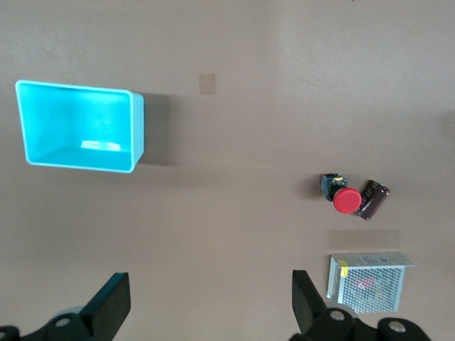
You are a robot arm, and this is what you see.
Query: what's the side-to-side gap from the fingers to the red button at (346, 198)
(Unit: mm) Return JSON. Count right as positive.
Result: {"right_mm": 171}
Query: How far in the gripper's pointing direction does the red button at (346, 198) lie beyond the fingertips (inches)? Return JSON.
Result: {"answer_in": 8.6}
